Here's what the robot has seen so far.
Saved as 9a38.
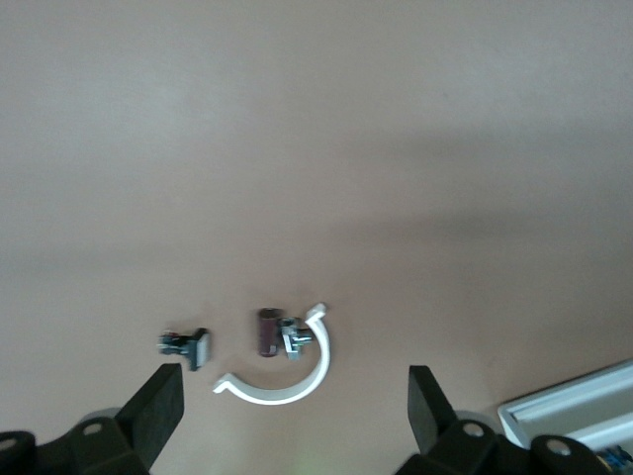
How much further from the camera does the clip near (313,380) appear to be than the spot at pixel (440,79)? 0.101 metres
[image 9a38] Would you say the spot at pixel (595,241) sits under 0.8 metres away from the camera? yep
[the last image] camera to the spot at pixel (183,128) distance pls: 0.456 metres
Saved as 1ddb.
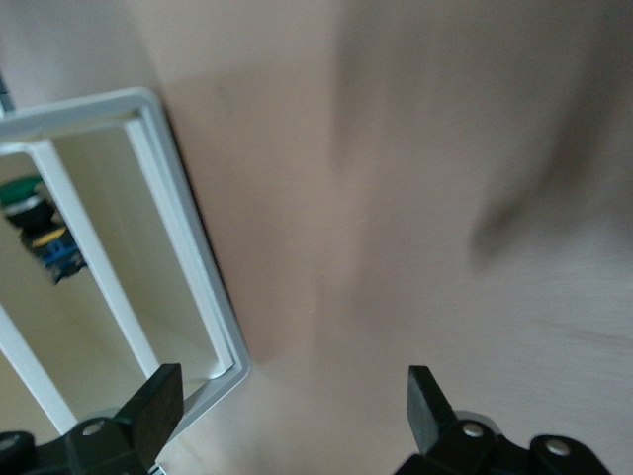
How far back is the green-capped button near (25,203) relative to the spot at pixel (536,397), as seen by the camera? 0.089 metres
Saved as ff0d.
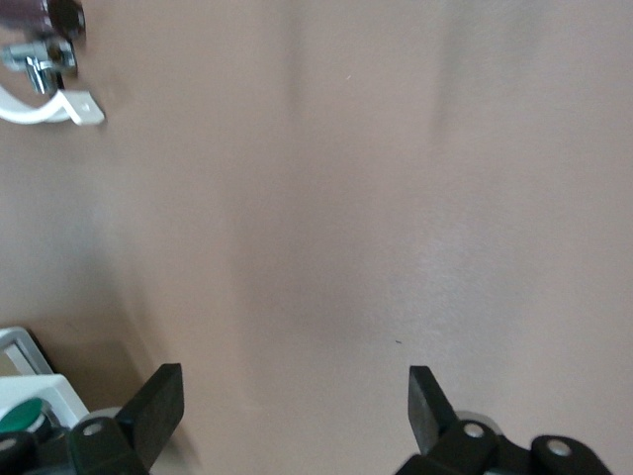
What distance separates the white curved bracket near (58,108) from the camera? 0.296 metres
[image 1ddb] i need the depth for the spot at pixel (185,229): 0.326 metres
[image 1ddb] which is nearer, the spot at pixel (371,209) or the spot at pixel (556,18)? the spot at pixel (556,18)
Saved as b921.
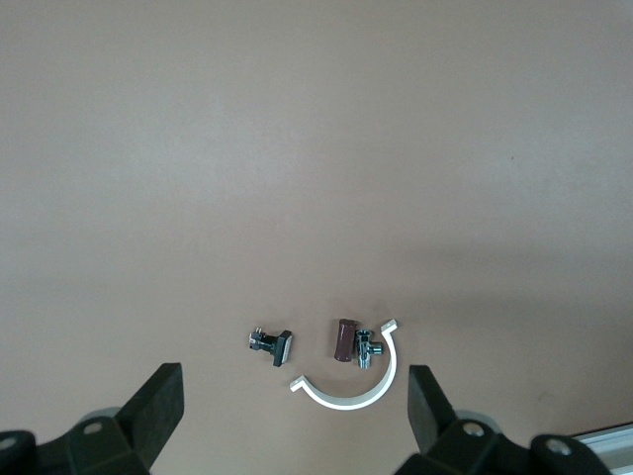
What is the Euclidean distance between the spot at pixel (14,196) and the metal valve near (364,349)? 0.619 metres
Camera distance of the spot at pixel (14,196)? 0.620 metres
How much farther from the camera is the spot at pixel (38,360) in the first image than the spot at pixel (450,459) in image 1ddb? 0.457 metres
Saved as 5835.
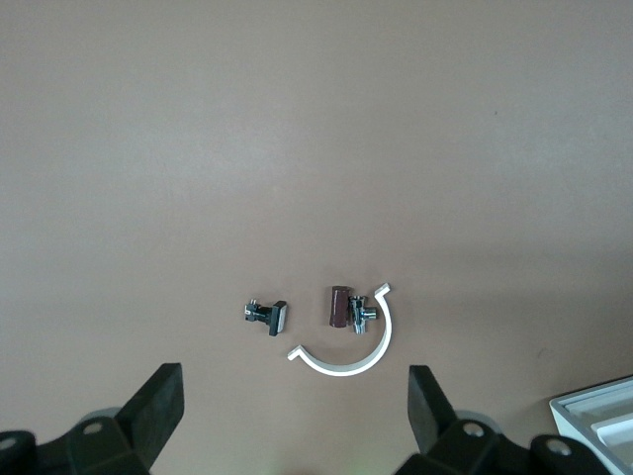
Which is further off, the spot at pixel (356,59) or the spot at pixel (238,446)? the spot at pixel (238,446)
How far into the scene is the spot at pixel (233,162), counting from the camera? 0.605 metres
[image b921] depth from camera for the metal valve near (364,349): 0.602 metres
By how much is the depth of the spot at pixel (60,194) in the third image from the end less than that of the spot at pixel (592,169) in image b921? 0.202 metres
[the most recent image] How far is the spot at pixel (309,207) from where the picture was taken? 0.606 metres
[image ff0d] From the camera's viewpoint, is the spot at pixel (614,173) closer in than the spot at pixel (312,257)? yep
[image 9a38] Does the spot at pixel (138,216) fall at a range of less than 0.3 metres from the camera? nope
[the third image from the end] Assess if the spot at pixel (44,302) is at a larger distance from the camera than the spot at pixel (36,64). yep
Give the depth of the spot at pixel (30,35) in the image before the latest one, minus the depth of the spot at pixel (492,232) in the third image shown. 0.331 metres
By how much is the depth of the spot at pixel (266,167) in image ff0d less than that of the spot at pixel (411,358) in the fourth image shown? 0.329 metres
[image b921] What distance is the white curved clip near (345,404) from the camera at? 0.618 metres
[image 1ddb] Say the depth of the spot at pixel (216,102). 0.253 metres
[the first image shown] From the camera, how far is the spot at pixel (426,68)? 0.442 metres
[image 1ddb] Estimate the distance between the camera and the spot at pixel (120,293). 0.285 metres
